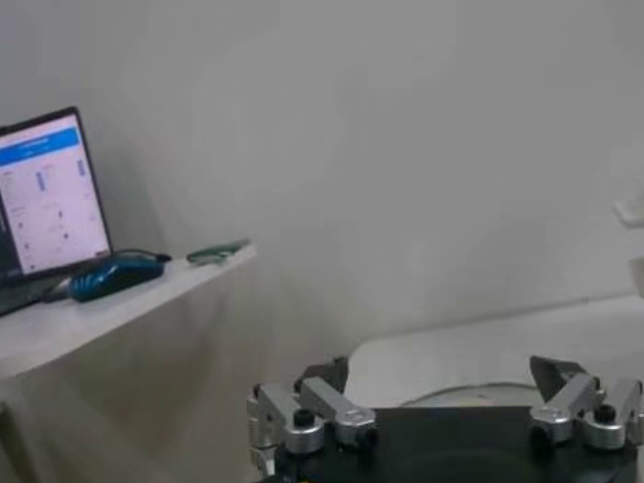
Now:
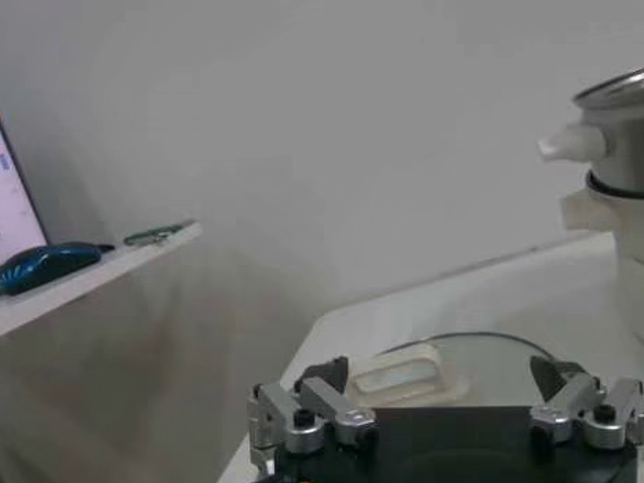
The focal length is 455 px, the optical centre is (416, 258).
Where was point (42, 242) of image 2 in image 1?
[105, 246]
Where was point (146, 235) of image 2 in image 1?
[208, 253]
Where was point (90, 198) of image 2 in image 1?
[152, 207]
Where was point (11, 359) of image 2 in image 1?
hidden
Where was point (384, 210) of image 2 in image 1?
[435, 245]
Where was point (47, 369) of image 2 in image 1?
[91, 366]
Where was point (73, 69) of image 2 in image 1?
[153, 86]
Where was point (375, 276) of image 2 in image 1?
[420, 310]
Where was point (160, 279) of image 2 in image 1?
[208, 291]
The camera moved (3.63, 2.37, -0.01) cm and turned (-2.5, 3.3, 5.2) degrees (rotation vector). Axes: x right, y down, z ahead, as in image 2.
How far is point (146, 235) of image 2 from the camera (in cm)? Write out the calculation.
Same point in image 1: (208, 253)
Lens distortion: small
Without the rotation = (208, 253) rotated by (2.5, -3.3, -5.2) degrees = (175, 253)
Disparity in x = 175 - 146 = 29 px
Pixels from centre = 175 - 416 = -241 px
Depth = (focal length * move right - pixels from centre * move ahead) / disparity = (455 * 3.63 - (-241) * (-0.01)) / 29 = (1651.65 - 2.41) / 29 = 1649.24 / 29 = 56.9 cm
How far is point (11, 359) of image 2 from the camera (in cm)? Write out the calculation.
Same point in image 1: hidden, so can't triangulate
Estimated depth ≈ 89.9 cm
